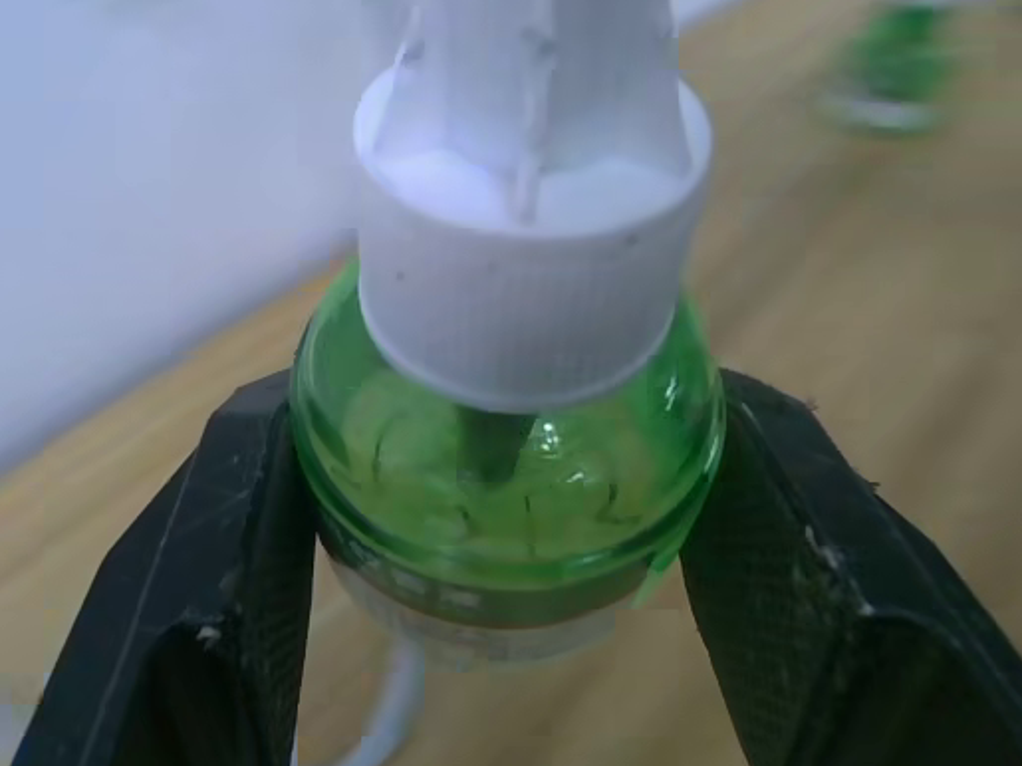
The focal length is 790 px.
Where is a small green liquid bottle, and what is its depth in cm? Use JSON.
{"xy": [497, 487], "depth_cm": 6.5}
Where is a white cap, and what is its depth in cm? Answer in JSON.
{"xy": [576, 239], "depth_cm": 5.4}
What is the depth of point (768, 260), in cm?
29.6
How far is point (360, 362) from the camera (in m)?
0.068
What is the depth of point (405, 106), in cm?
5.7
